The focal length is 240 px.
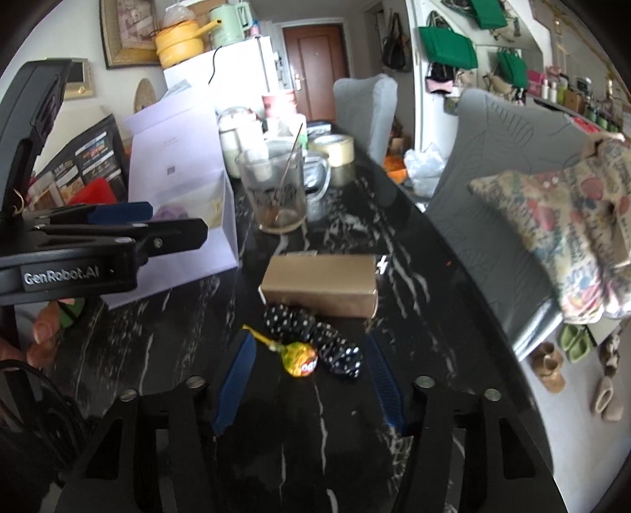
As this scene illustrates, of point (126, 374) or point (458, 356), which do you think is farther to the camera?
point (126, 374)

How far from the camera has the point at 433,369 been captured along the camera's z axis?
0.168 m

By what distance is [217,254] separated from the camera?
10.87 inches

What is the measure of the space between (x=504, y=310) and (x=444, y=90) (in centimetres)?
178.8

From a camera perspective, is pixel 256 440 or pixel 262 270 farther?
pixel 262 270

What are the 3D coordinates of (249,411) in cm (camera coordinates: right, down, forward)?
(-4.8, 11.2, 16.6)

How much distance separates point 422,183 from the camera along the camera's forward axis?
1604mm

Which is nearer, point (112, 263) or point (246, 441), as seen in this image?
point (112, 263)

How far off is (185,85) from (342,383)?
2.573ft

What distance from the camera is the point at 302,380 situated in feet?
0.597

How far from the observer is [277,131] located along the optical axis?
1.664 feet

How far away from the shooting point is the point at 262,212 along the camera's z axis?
30.3 cm

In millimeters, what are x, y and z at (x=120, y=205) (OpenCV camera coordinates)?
(-149, -50, 144)

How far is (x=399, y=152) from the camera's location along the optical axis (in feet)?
6.439

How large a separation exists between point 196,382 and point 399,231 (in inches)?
11.39

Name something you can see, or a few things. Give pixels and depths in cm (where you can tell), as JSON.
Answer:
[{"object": "black marble-veined table", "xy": [413, 253], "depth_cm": 26.8}, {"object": "flat gold rectangular box", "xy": [319, 284], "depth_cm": 20.2}, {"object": "yellow-wrapped lollipop", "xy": [300, 357], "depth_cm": 17.3}, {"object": "black polka-dot fabric hair tie", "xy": [316, 336]}]

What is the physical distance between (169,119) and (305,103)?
3.536 meters

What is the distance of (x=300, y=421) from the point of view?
0.157 metres
